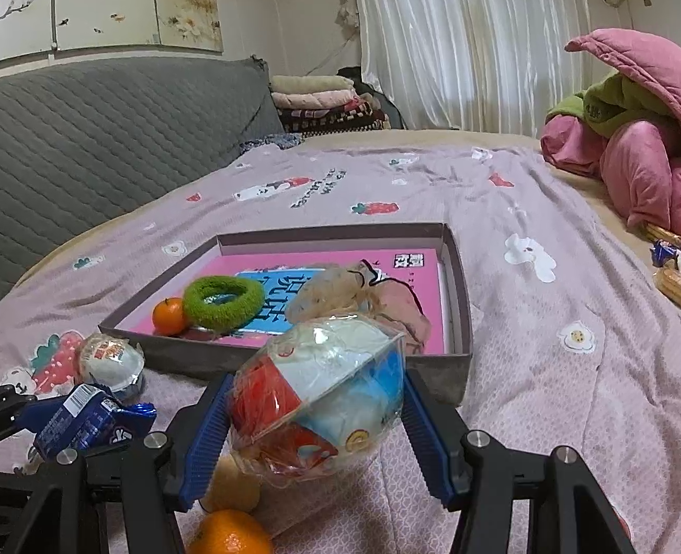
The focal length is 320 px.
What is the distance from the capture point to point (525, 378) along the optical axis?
0.577ft

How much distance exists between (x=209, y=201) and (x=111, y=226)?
0.942 feet

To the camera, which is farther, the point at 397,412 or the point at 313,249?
the point at 313,249

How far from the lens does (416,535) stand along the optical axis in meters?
0.10

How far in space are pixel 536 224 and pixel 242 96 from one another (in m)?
1.56

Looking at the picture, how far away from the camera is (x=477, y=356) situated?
19.6 centimetres

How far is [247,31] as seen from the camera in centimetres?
177.6

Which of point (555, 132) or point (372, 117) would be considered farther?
point (372, 117)

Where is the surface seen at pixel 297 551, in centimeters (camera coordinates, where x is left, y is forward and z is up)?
(1.7, 10.6, -12.4)

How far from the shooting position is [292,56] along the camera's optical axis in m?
2.38

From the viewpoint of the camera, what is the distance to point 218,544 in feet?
0.29

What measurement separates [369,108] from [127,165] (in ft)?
4.97

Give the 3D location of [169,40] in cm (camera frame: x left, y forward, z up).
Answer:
(81.9, 110.6, 120.2)

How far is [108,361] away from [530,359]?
0.29 metres

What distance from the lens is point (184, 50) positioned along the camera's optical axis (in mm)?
1243

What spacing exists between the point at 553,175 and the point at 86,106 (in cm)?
126.2

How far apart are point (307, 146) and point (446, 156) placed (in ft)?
2.63

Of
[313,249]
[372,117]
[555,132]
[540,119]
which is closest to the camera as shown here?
[313,249]

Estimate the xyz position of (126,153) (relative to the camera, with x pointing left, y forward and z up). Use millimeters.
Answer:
(660, 791, 401)

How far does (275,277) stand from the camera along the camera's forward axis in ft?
1.11

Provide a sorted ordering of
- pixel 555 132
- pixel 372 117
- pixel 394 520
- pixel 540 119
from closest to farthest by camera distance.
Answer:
pixel 394 520 → pixel 555 132 → pixel 372 117 → pixel 540 119

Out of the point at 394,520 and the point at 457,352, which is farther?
the point at 457,352

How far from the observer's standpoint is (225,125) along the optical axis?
1287 mm
